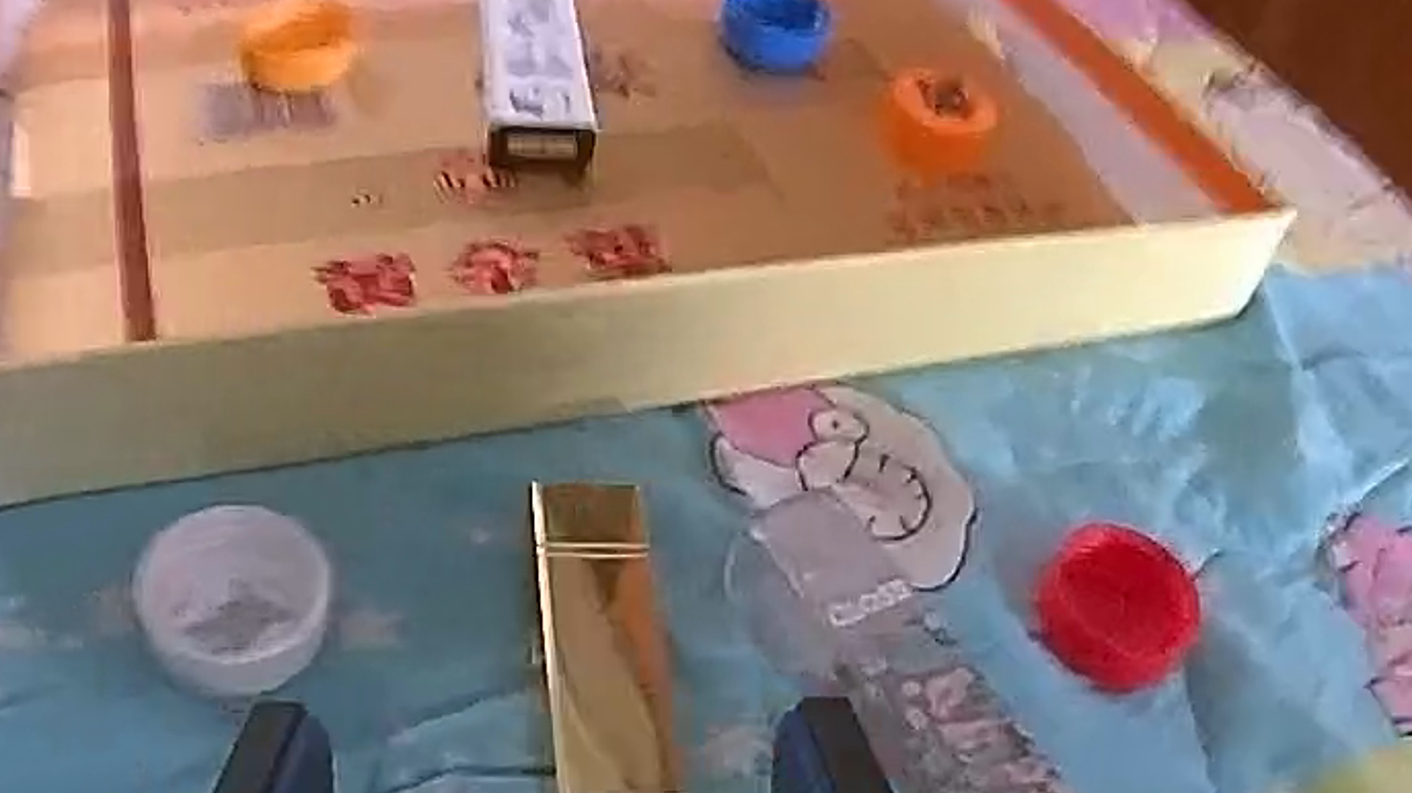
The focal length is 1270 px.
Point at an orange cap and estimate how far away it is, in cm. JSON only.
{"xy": [303, 42], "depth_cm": 30.0}
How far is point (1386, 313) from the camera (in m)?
0.306
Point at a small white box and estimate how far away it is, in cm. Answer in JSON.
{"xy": [539, 72], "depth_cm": 29.7}
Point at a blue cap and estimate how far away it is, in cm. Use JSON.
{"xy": [775, 25], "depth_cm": 34.4}
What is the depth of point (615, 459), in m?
0.233
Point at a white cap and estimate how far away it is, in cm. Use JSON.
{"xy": [237, 600], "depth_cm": 19.1}
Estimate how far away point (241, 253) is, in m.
0.261
